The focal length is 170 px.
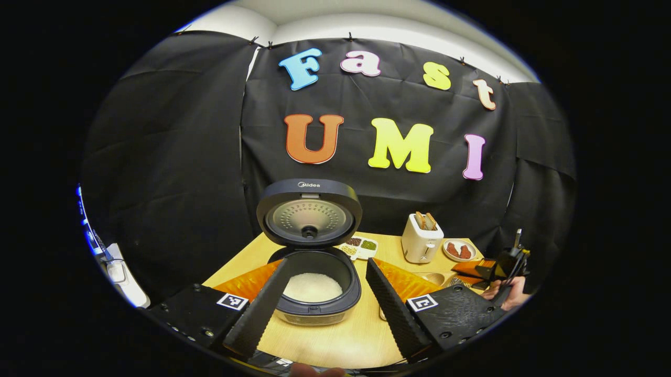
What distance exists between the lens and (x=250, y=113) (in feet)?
2.493

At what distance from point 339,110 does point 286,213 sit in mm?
680

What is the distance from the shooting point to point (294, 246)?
41.0cm

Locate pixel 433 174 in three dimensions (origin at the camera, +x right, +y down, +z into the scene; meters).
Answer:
(0.508, -0.093, 0.752)

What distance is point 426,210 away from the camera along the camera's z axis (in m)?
0.796

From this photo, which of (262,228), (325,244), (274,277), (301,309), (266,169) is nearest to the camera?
(274,277)

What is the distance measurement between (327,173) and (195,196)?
68.3 centimetres

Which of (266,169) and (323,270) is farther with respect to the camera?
(266,169)

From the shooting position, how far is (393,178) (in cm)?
80.2

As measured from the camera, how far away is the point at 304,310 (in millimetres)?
232

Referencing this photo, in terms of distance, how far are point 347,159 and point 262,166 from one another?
18.29 inches

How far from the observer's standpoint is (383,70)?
639 millimetres

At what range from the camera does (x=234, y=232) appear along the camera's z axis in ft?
2.734

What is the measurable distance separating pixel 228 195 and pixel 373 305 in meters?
0.876

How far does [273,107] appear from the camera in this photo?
0.776 m

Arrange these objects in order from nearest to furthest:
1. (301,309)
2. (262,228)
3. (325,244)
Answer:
(301,309) < (262,228) < (325,244)

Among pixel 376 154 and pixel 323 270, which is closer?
pixel 323 270

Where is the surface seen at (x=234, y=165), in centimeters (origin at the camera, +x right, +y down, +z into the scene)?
(-55.0, -15.5, 79.1)

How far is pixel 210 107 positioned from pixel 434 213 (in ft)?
4.359

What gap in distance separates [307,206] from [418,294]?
273 mm

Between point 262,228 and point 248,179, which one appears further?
point 248,179

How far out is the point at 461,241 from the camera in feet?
2.022

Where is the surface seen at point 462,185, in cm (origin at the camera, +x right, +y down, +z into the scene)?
(70.0, -3.4, 71.8)
